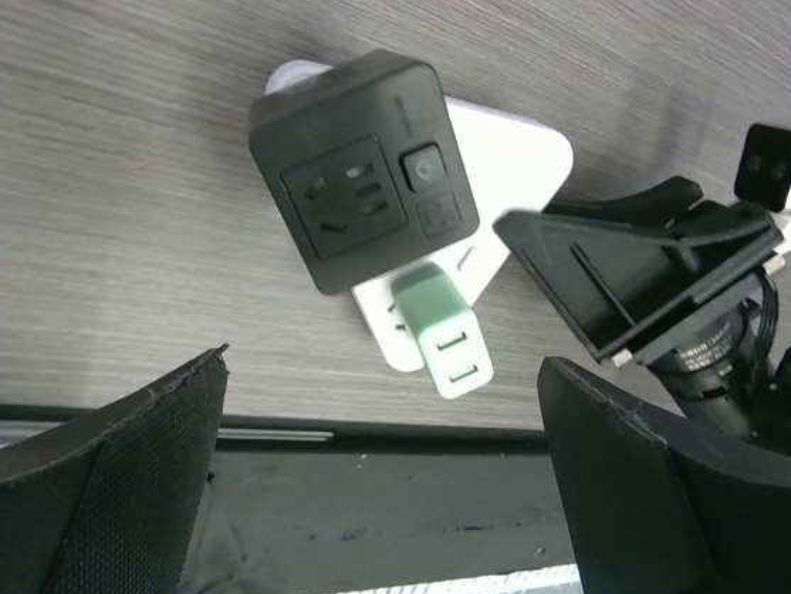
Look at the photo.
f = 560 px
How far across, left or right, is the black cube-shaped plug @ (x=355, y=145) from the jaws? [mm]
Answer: The TCP must translate sideways to align with the black cube-shaped plug @ (x=355, y=145), by 9 millimeters left.
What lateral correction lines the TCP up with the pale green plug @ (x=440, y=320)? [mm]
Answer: The left-right offset of the pale green plug @ (x=440, y=320) with respect to the end effector is 20 millimeters right.
